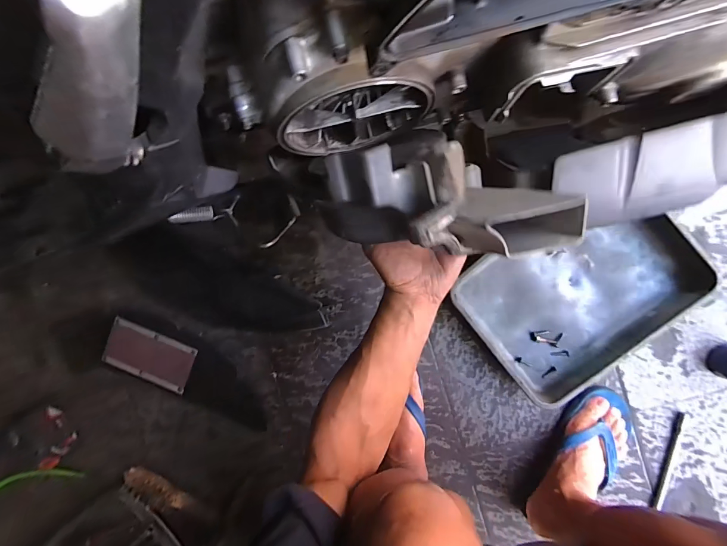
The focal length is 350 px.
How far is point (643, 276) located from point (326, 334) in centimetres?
56.0

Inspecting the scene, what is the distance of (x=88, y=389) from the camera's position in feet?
2.242

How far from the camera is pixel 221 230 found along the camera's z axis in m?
0.588

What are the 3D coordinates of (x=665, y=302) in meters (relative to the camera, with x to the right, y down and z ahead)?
(0.506, 0.049, 0.588)

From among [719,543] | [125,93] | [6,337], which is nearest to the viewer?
[125,93]

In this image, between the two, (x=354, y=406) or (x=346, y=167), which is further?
(x=354, y=406)

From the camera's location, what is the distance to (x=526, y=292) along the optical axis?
2.035 ft

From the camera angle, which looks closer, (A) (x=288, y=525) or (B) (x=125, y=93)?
(B) (x=125, y=93)

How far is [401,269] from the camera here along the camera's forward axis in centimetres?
37.5

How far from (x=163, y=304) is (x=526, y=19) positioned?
0.673 metres

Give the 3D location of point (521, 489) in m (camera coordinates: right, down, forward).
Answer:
(0.284, 0.388, 0.631)

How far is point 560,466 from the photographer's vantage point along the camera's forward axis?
56.9 centimetres

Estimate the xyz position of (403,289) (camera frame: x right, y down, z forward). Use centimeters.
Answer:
(4.3, 1.8, 37.8)

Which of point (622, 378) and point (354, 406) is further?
point (622, 378)

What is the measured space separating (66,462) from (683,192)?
98.2cm

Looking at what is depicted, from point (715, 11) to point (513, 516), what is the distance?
729 millimetres

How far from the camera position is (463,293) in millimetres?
628

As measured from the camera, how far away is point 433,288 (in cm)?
37.8

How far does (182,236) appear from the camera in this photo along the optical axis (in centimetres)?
58.2

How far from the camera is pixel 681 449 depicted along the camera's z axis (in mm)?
603

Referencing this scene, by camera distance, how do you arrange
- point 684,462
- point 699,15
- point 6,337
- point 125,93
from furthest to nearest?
point 6,337
point 684,462
point 699,15
point 125,93

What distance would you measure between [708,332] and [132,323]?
3.366 ft

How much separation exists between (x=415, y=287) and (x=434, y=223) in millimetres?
139
